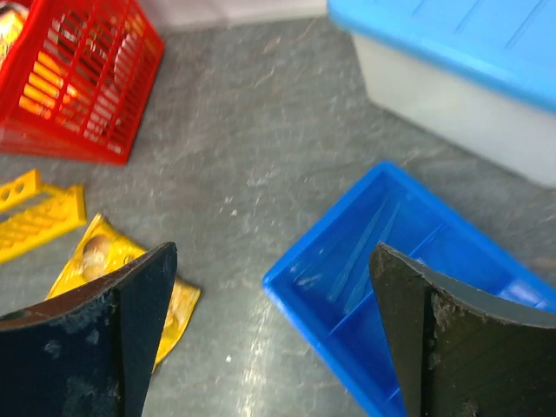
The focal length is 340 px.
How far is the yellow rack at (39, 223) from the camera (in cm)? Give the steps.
Actual span ≈ 12.4 cm
Opposite edges: (19, 178), (48, 241)
Span in the image = √((48 - 19)² + (241 - 178)²) = 69 px
Distance = focal length · actual span / span in the image = 340 · 12.4 / 69 = 61.1 cm
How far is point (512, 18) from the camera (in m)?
0.273
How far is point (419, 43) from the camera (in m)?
0.290
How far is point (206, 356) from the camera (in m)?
0.467
